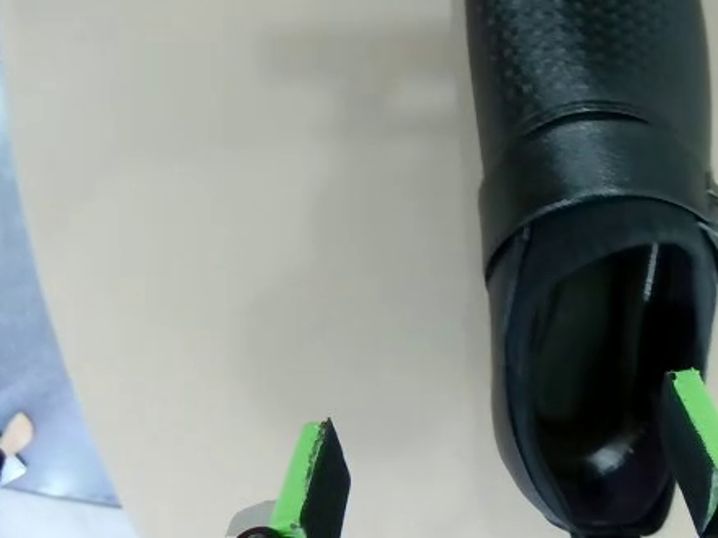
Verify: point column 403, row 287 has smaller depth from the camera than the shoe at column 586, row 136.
no
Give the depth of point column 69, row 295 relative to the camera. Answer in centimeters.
27.0 cm
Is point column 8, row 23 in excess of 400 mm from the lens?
no
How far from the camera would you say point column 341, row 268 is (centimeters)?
24.8 cm
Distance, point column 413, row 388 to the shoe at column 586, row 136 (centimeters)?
15.8 cm
